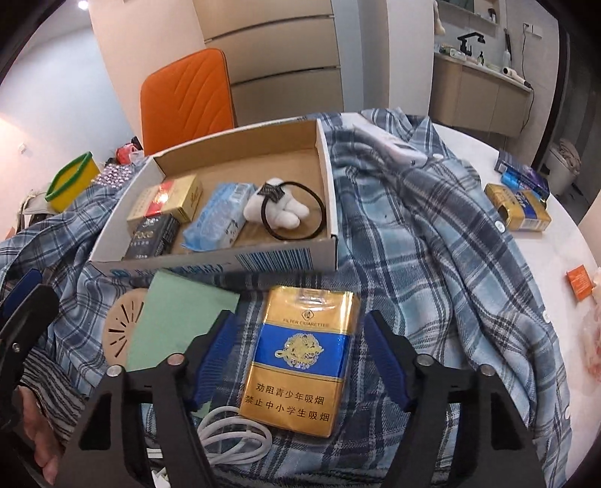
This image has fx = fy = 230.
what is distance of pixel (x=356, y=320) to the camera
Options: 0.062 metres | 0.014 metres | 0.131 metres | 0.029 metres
0.131 metres
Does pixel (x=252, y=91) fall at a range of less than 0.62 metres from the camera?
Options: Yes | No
No
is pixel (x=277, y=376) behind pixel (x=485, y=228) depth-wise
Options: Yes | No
No
